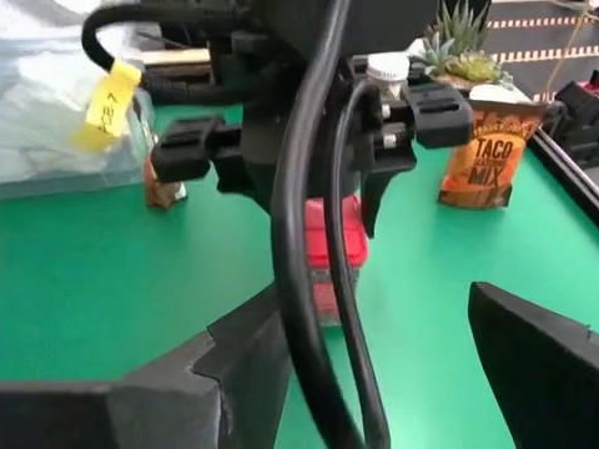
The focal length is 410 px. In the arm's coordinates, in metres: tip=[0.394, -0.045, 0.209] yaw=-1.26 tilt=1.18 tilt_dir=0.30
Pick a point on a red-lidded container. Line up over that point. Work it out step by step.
Red-lidded container: at (356, 236)
Spot straight below the gripper: below the picture
Gap right in the picture ≈ -0.001 m
Gap up in the picture ≈ 0.132 m
Picture right, in the arm's axes = (cos(yaw), sin(yaw)) = (cos(-1.26), sin(-1.26)) = (0.306, -0.952)
Picture up, in the arm's axes = (-sin(yaw), cos(yaw)) = (0.952, 0.306)
Move = gap right · picture right + gap up · picture up = -0.001 · (0.306, -0.952) + 0.132 · (0.952, 0.306) = (0.125, 0.041) m
New position = tip + move = (0.394, -0.045) + (0.125, 0.041) = (0.519, -0.004) m
Length of the move = √(0.125² + 0.041²) = 0.132 m
Lined up to begin with (within 0.02 m)? 0.132 ≥ 0.02, so no
